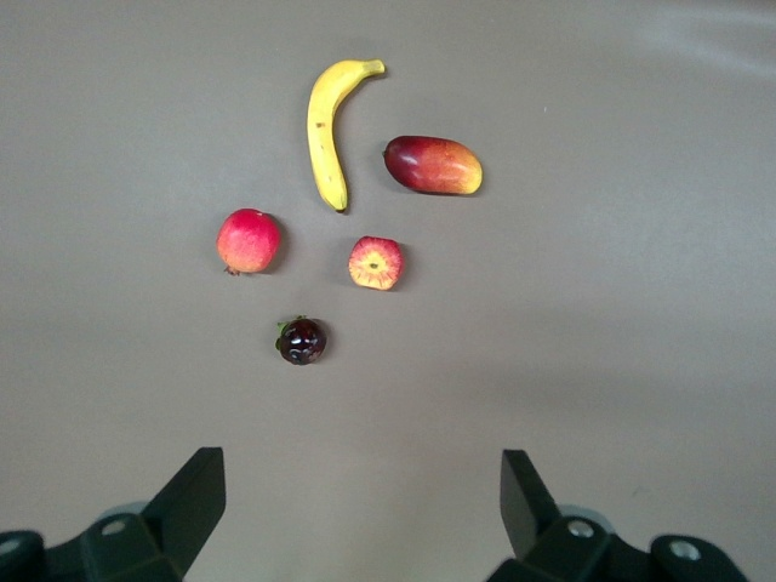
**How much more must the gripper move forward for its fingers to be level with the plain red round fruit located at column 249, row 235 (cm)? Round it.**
41 cm

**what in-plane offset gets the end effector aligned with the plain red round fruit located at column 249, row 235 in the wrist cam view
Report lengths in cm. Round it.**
16 cm left, 10 cm up

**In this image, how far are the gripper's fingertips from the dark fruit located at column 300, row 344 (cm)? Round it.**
44 cm

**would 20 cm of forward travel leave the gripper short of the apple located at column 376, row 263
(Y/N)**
Y

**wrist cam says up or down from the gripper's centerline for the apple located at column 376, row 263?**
up

